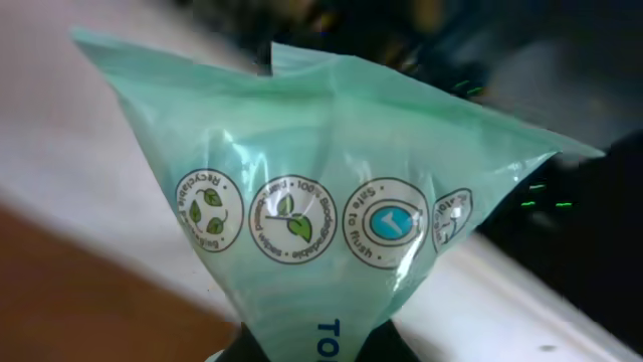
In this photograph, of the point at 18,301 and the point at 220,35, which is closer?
the point at 220,35

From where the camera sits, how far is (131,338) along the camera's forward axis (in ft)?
1.538

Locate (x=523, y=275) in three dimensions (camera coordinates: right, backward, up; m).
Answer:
(0.302, -0.485, -0.139)

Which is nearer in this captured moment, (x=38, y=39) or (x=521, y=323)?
(x=38, y=39)

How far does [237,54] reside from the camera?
37.4 centimetres

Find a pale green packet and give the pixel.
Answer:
[322,181]

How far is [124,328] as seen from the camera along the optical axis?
47.2 centimetres

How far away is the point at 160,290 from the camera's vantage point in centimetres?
53.7

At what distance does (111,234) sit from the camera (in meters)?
0.495

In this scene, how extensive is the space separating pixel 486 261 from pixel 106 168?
53.2 cm

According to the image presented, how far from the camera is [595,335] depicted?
523 millimetres

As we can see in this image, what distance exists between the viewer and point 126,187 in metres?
0.437

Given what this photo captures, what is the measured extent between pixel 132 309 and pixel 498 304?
557 millimetres

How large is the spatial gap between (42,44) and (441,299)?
1.947 ft

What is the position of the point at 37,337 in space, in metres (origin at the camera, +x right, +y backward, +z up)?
(-0.362, -0.410, -0.197)

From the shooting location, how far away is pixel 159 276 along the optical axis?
536mm

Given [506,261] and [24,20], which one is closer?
[24,20]

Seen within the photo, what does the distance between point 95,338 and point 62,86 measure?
333 millimetres
